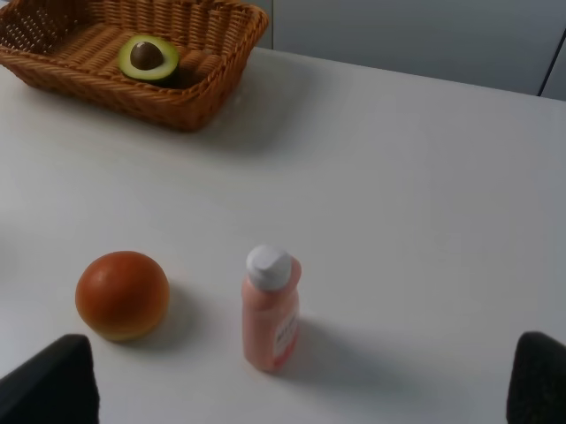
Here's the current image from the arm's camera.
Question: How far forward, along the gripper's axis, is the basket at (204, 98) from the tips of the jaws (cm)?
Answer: 42.7 cm.

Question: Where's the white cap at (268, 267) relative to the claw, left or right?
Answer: Left.

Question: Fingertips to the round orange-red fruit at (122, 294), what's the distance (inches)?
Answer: 10.9 in.

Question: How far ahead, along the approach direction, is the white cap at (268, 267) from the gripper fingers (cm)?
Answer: 17.6 cm.

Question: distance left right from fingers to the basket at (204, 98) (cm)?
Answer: 7.8 cm left.

